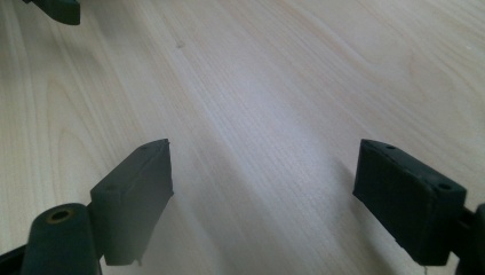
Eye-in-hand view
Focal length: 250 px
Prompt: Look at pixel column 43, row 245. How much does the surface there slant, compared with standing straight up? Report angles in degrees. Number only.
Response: 54

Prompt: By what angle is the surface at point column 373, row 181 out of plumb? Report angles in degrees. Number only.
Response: 11

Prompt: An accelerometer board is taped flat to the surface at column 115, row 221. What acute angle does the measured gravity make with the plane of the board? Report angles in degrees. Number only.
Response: 55

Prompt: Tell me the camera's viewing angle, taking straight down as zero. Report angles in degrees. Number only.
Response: 26

